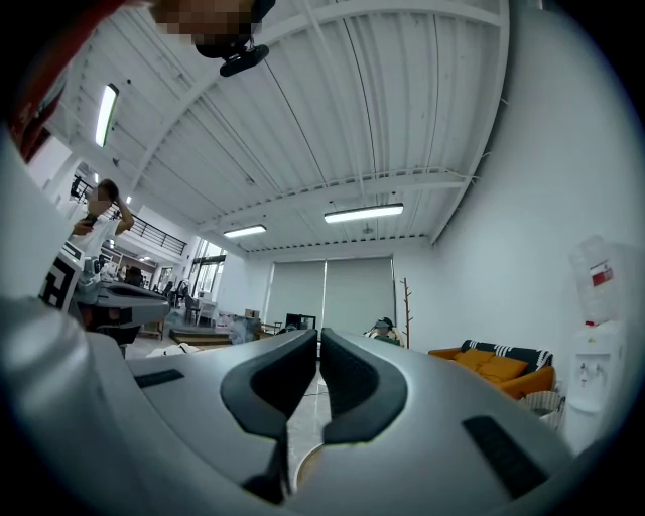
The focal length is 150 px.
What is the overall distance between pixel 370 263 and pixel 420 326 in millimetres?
1829

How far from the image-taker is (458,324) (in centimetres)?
199.5

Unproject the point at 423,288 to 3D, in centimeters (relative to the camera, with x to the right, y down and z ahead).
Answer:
(219.3, 70.8, 293.1)

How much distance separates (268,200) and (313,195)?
2.885ft

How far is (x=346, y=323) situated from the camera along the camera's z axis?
3442mm

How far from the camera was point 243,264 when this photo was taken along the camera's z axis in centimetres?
485.3

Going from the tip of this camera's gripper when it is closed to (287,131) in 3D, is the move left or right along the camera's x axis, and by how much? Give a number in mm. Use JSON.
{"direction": "left", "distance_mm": 389}

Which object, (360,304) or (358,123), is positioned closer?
(358,123)

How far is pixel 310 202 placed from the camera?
224.5cm

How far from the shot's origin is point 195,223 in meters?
3.23

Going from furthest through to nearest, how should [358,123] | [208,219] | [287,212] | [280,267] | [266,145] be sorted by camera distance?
[280,267] → [208,219] → [287,212] → [266,145] → [358,123]

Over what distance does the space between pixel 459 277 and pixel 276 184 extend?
3403mm

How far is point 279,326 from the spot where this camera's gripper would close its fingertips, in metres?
4.29

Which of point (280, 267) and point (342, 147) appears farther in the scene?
point (280, 267)

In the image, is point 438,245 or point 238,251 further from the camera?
point 238,251

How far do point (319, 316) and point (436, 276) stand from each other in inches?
113.97

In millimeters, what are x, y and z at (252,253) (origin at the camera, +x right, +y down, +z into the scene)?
(-2370, -92, 4873)

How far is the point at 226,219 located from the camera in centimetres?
291.7

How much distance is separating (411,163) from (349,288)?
2.91 meters

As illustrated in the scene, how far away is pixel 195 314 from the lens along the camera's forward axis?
3.70m

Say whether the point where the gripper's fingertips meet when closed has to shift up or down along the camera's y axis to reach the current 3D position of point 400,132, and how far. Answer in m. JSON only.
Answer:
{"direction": "up", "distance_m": 1.413}

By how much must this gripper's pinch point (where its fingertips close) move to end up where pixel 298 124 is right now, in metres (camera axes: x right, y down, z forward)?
(-0.253, -1.481, 1.234)

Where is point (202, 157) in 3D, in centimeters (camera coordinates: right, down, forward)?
(-174.9, -142.9, 163.6)

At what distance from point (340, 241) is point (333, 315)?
1864 millimetres

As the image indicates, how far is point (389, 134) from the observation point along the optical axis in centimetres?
134.6

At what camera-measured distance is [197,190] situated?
2254 millimetres

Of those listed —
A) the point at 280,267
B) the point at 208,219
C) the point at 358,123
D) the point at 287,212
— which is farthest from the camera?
the point at 280,267
